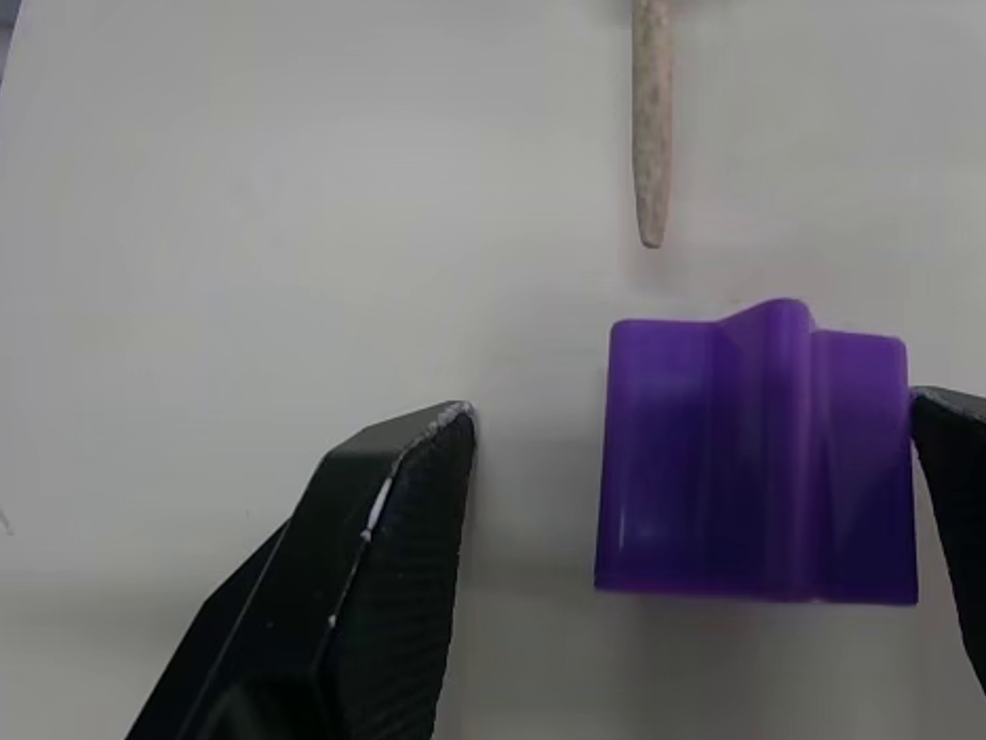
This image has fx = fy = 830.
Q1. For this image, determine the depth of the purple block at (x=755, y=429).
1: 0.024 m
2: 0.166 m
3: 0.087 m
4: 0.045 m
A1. 3

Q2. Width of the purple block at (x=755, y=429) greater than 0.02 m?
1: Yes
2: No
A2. 1

